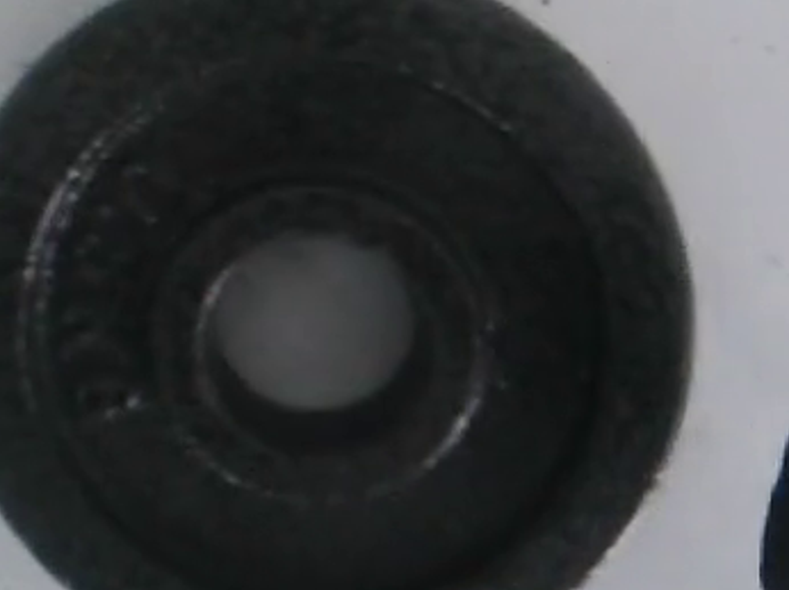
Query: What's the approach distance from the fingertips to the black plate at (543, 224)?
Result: 2.5 centimeters
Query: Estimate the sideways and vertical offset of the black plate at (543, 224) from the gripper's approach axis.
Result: Right by 2.9 centimeters, up by 2.1 centimeters
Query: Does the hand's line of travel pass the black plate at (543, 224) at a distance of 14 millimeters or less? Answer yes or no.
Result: No
